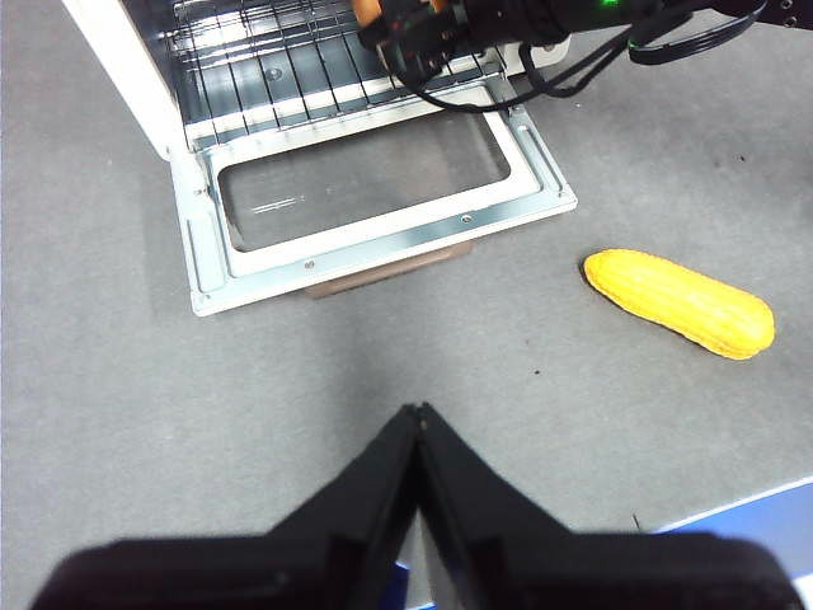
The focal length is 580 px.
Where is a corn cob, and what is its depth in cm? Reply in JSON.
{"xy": [681, 304], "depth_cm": 40.8}
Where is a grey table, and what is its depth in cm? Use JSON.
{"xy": [153, 420], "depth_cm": 42.3}
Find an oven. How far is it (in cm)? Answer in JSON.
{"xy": [127, 64], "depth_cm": 40.2}
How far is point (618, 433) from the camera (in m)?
0.408
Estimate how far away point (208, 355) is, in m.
0.443
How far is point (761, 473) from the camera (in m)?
0.395
